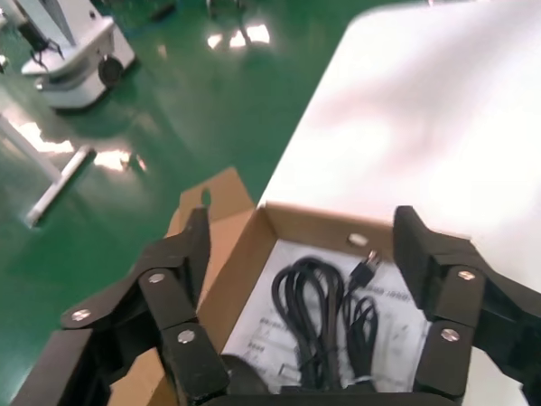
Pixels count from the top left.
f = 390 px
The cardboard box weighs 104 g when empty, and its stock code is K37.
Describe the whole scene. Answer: Two black gripper fingers reach over an open cardboard box holding coiled black cables on top of a printed white sheet. The box is beside a bright white surface. Behind it is a shiny green floor with some white equipment on it.
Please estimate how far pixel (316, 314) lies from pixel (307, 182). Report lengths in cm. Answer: 15.6
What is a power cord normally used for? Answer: It is used to connect a device to a supply of electricity.
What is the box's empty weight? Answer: The box weighs 104 g when empty.
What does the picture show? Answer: A black robotic gripper is positioned over an open cardboard box with coiled black cables inside.
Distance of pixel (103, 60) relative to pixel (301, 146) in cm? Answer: 222.2
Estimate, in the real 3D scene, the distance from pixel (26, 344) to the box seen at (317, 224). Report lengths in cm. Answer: 142.7
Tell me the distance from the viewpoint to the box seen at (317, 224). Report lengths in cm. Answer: 34.9
